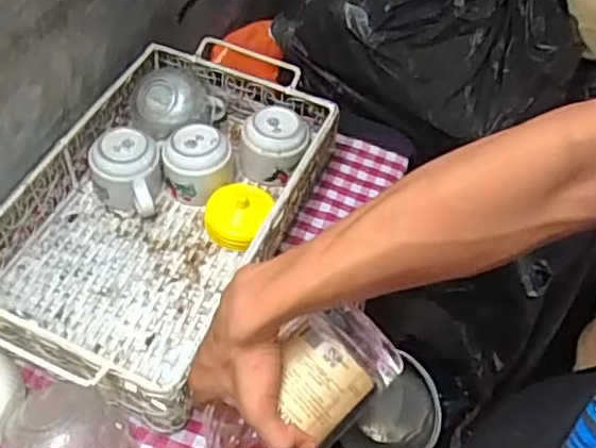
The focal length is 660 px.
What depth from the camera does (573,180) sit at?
37.4cm

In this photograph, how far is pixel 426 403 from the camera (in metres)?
1.206

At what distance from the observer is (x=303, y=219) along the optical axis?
77.2cm

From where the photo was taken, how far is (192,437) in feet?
1.957

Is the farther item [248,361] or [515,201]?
[248,361]

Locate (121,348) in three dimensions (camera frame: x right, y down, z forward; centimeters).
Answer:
(-17.5, 12.2, 64.2)

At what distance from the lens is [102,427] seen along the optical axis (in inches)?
21.49

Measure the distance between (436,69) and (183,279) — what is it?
0.417 meters

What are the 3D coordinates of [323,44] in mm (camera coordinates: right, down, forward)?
(29, -222, 824)

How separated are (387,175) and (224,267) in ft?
0.812

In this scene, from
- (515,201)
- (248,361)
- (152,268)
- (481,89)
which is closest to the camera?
(515,201)

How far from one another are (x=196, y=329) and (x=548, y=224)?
1.254 feet

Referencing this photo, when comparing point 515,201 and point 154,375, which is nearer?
point 515,201

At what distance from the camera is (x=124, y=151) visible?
717mm

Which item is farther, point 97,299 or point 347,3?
point 347,3

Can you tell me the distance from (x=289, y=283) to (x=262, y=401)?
3.59 inches

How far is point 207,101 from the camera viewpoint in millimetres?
808

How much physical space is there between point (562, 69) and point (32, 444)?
2.586 feet

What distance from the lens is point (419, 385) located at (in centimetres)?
121.3

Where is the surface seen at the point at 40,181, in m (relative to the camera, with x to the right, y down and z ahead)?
(-0.276, -0.046, 0.686)

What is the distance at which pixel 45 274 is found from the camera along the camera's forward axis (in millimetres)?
682

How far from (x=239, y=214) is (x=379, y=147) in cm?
23.5

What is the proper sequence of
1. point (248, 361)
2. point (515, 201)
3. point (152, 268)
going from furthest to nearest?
point (152, 268)
point (248, 361)
point (515, 201)
